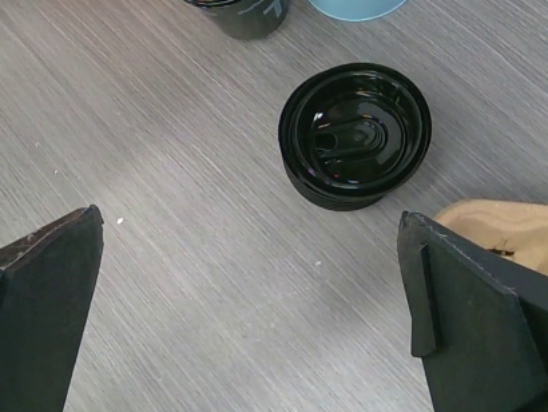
viewer distance to pixel <74, 40>: 47.8 cm
pixel <529, 190> depth: 38.5 cm
3D dist pixel <20, 19> to pixel <214, 340>: 36.1 cm
